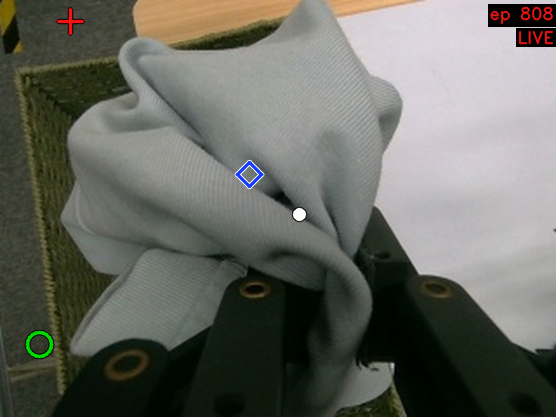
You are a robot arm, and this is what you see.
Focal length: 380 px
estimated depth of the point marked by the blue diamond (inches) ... 3
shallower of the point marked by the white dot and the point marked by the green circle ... point marked by the white dot
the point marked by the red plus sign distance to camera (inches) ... 46
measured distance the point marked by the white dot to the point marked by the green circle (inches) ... 49
